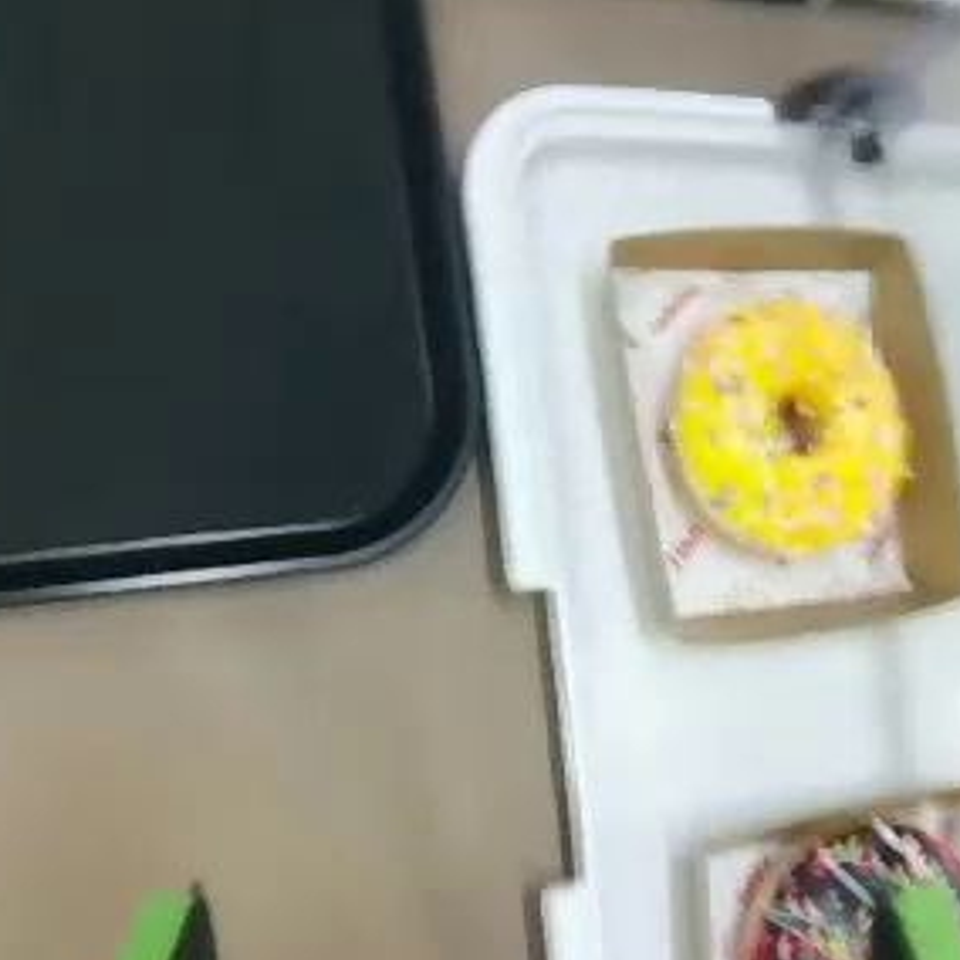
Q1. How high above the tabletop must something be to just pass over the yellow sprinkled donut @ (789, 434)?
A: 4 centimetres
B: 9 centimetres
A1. A

